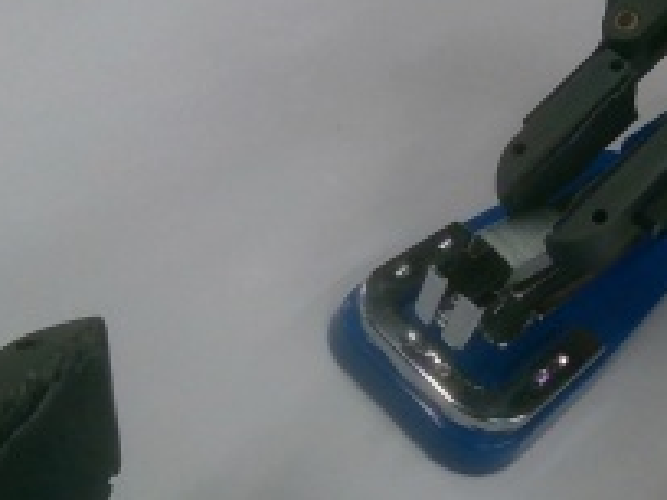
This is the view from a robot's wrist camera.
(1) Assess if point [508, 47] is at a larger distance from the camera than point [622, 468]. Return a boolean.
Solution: true
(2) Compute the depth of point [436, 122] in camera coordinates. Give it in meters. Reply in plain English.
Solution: Somewhere near 0.258 m.
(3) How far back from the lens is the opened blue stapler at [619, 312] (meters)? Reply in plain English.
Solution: Looks like 0.194 m.
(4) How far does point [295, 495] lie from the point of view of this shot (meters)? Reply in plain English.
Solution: Roughly 0.154 m.
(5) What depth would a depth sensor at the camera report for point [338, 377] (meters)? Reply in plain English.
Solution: Point [338, 377] sits about 0.177 m away.
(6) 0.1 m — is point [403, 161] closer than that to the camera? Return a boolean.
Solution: false
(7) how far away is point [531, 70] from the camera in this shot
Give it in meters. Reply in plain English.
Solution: I'd estimate 0.293 m.
